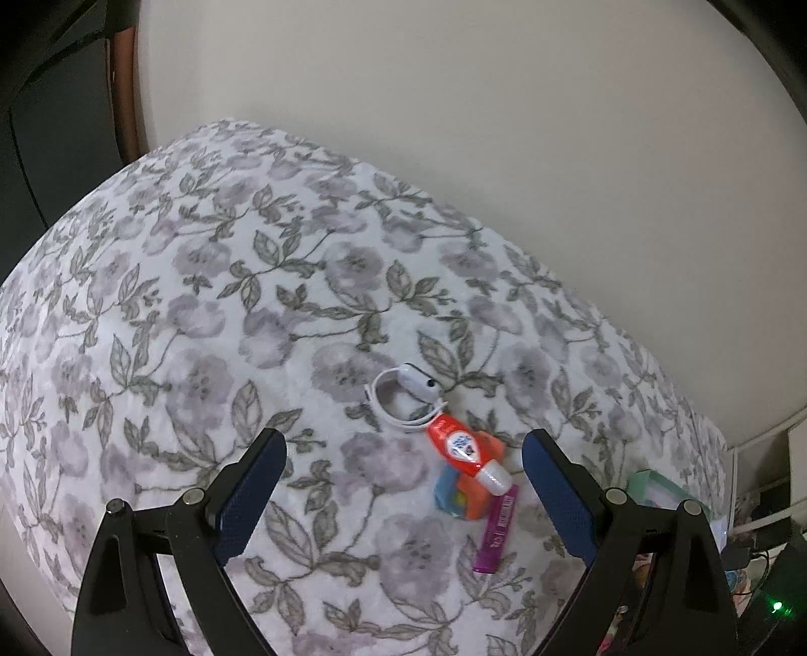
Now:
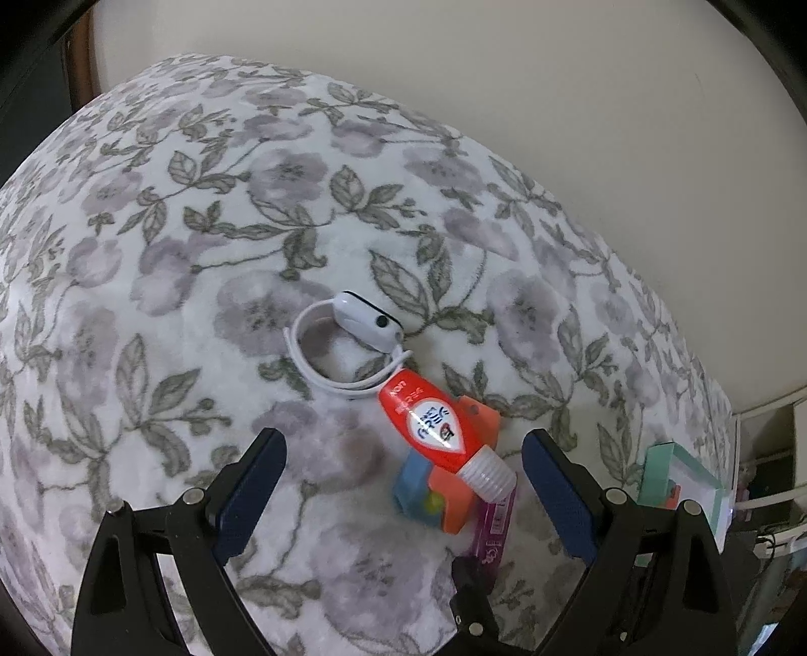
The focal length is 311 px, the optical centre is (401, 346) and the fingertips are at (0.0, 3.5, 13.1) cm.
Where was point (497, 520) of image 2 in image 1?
[503, 517]
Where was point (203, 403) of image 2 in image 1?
[305, 432]
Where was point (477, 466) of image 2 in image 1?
[488, 471]
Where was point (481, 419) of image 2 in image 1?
[492, 446]
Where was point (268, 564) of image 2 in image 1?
[344, 543]
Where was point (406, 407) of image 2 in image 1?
[444, 436]
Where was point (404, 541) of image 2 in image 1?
[439, 528]
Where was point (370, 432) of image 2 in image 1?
[419, 454]
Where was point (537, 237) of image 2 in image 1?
[539, 314]
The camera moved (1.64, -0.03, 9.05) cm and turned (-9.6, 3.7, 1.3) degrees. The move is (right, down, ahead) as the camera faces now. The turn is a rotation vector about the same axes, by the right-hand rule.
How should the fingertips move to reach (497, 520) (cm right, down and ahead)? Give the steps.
Match in image 1: (503, 517)
Lens distortion: too large to triangulate
Estimated depth ≈ 15.0 cm
Right of the camera ≈ 5.4 cm
Down from the camera ≈ 9.8 cm
Offset = (right, down, depth) - fingertips = (5.4, 9.8, 15.0) - (0.0, 3.5, 13.1) = (5.4, 6.3, 1.9) cm
Between the fingers? no
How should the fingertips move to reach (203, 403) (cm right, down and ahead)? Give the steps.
Match in image 1: (305, 432)
Lens distortion: too large to triangulate
Estimated depth ≈ 13.6 cm
Right of the camera ≈ -10.3 cm
Down from the camera ≈ 3.0 cm
Offset = (right, down, depth) - fingertips = (-10.3, 3.0, 13.6) - (0.0, 3.5, 13.1) = (-10.3, -0.5, 0.5) cm
Between the fingers? no
